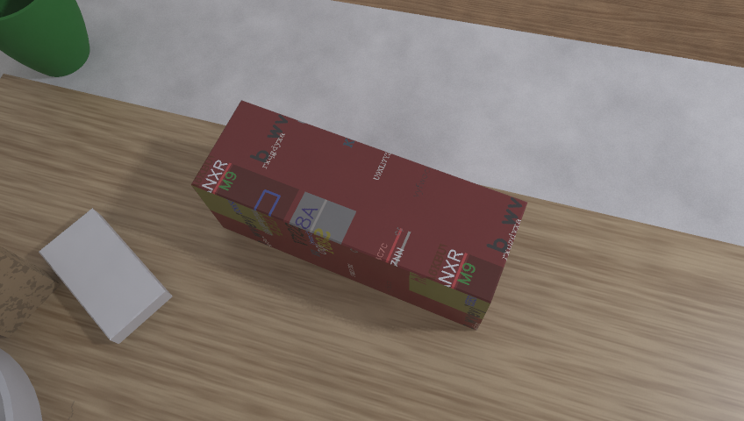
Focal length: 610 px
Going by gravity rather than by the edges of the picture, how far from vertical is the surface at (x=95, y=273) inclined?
approximately 90°
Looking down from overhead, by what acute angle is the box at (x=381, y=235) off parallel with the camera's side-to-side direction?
approximately 23°
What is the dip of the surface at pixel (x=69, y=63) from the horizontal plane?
approximately 73°
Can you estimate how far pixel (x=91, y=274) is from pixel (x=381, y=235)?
approximately 17.3 centimeters
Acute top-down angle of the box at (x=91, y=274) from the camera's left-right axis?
approximately 45°
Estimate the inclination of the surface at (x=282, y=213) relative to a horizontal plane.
approximately 1°
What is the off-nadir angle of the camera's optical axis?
approximately 23°
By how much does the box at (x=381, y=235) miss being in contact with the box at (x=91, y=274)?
approximately 4.8 centimeters
